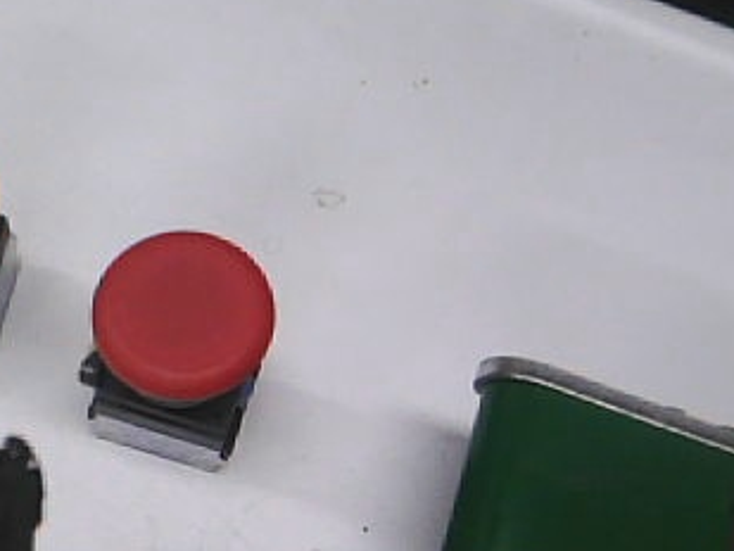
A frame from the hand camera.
Is the round red domed button cap near [184, 309] too broad to fit between fingers with a 2 centimeters opening? -> yep
Which way sideways should the round red domed button cap near [184, 309] move so that it sits halfway across the photo horizontally? -> right
